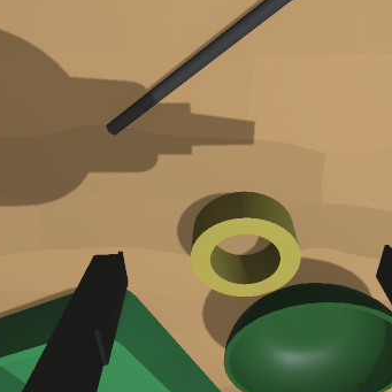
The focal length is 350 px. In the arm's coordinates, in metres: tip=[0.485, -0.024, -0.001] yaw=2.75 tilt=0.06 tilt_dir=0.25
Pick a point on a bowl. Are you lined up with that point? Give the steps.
Bowl: at (317, 347)
Spot straight below the gripper: (239, 130)
Error right in the picture ~ 0.052 m
Error up in the picture ~ -0.146 m
Picture right, in the arm's axes = (cos(yaw), sin(yaw)) = (cos(2.75), sin(2.75)) = (-0.924, 0.382)
Picture up, in the arm's axes = (-sin(yaw), cos(yaw)) = (-0.382, -0.924)
Move = error right * picture right + error up * picture up = 0.052 * (-0.924, 0.382) + (-0.146) * (-0.382, -0.924) = (0.008, 0.155) m
Target = tip + move = (0.485, -0.024) + (0.008, 0.155) = (0.493, 0.131) m
Length of the move = sqrt(0.008**2 + 0.155**2) = 0.155 m
Lined up (within 0.02 m)? 0.155 >= 0.02, so no
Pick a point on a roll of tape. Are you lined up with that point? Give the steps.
Roll of tape: at (248, 267)
Spot straight below the gripper: (239, 130)
Error right in the picture ~ 0.006 m
Error up in the picture ~ -0.072 m
Picture right, in the arm's axes = (cos(yaw), sin(yaw)) = (cos(2.75), sin(2.75)) = (-0.924, 0.382)
Picture up, in the arm's axes = (-sin(yaw), cos(yaw)) = (-0.382, -0.924)
Move = error right * picture right + error up * picture up = 0.006 * (-0.924, 0.382) + (-0.072) * (-0.382, -0.924) = (0.022, 0.069) m
Target = tip + move = (0.485, -0.024) + (0.022, 0.069) = (0.507, 0.045) m
Length of the move = sqrt(0.022**2 + 0.069**2) = 0.072 m
Lined up (within 0.02 m)? 0.072 >= 0.02, so no
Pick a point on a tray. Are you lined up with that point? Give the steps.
Tray: at (119, 384)
Spot straight below the gripper: (239, 130)
Error right in the picture ~ -0.081 m
Error up in the picture ~ -0.199 m
Picture right, in the arm's axes = (cos(yaw), sin(yaw)) = (cos(2.75), sin(2.75)) = (-0.924, 0.382)
Picture up, in the arm's axes = (-sin(yaw), cos(yaw)) = (-0.382, -0.924)
Move = error right * picture right + error up * picture up = -0.081 * (-0.924, 0.382) + (-0.199) * (-0.382, -0.924) = (0.151, 0.153) m
Target = tip + move = (0.485, -0.024) + (0.151, 0.153) = (0.636, 0.129) m
Length of the move = sqrt(0.151**2 + 0.153**2) = 0.215 m
Lined up (within 0.02 m)? 0.215 >= 0.02, so no
